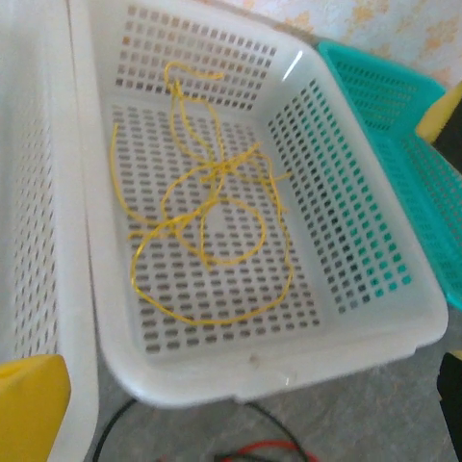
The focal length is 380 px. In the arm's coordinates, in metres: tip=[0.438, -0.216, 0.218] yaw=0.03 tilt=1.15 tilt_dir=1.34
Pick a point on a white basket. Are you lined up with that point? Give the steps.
White basket: pixel (365, 302)
Going straight down, the gripper lands at: (100, 450)
Offset right in the image ≈ 0.199 m
Offset up in the image ≈ 0.124 m
Image right, in the arm's axes = (cos(yaw), sin(yaw)) = (cos(0.03), sin(0.03)) = (1.000, 0.030)
Image up, in the arm's axes = (-sin(yaw), cos(yaw)) = (-0.030, 1.000)
Move = offset right × image right + offset up × image up = 0.199 × (1.000, 0.030) + 0.124 × (-0.030, 1.000) = (0.195, 0.130) m
Target = tip + move = (0.438, -0.216) + (0.195, 0.130) = (0.633, -0.086) m
Distance to move = √(0.195² + 0.130²) = 0.234 m
Lined up (within 0.02 m)? 0.234 ≥ 0.02, so no
